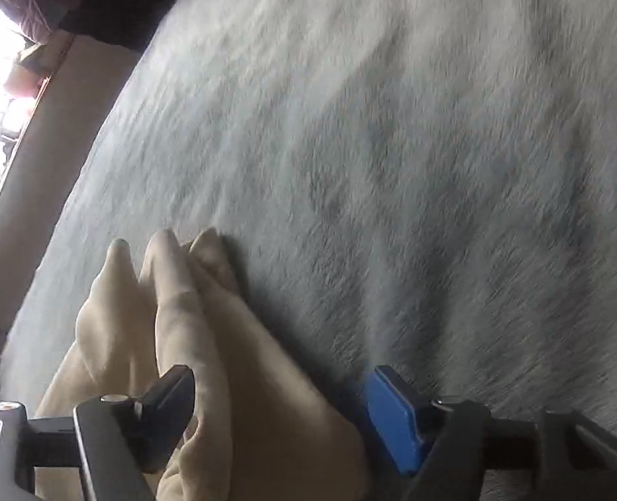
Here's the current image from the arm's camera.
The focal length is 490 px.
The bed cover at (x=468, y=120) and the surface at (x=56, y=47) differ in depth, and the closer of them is the bed cover at (x=468, y=120).
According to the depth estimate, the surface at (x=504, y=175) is 21 cm from the camera.
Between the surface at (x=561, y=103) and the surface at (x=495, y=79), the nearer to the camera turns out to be the surface at (x=561, y=103).
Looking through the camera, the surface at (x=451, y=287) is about 21 cm away.
